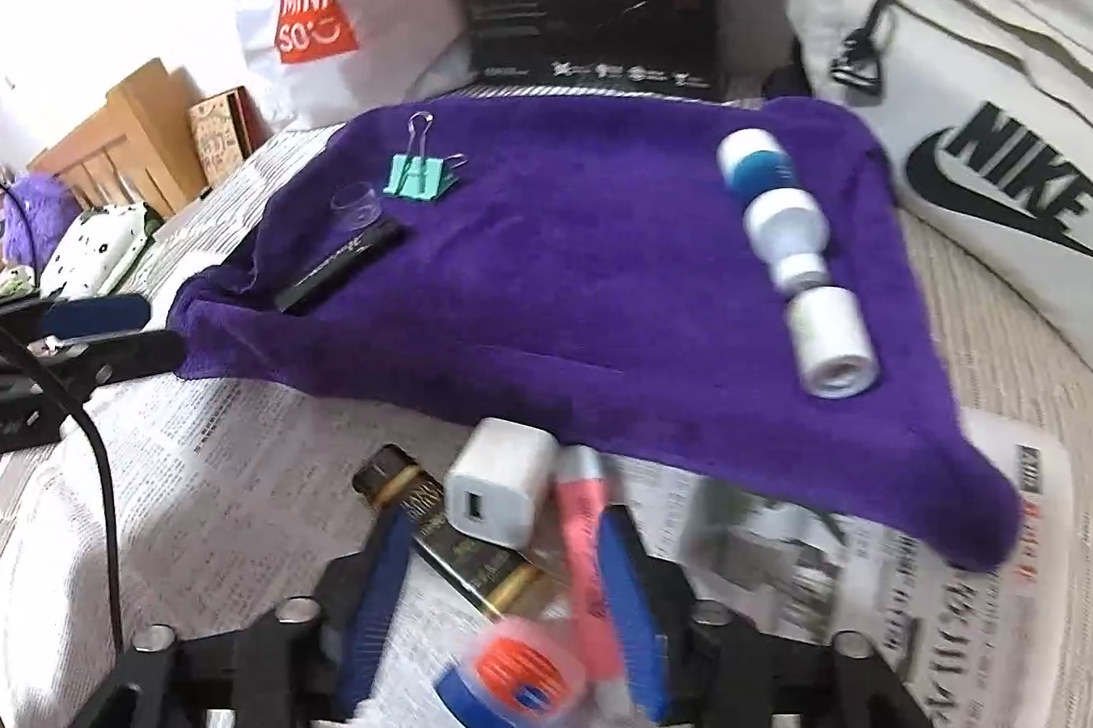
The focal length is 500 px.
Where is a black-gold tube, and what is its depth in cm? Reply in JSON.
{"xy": [470, 552], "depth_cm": 15.1}
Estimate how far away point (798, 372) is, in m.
0.167
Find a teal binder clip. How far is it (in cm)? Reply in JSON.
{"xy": [418, 174], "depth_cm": 27.5}
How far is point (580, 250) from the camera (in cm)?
22.7
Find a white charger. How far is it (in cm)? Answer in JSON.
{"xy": [499, 486], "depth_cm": 13.8}
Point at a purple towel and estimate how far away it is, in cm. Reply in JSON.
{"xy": [576, 261], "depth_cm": 22.4}
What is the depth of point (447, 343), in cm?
16.6
